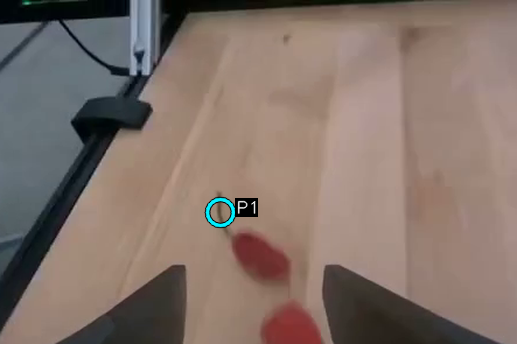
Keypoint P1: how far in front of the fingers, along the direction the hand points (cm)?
10.9 cm

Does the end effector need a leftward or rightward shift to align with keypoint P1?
left

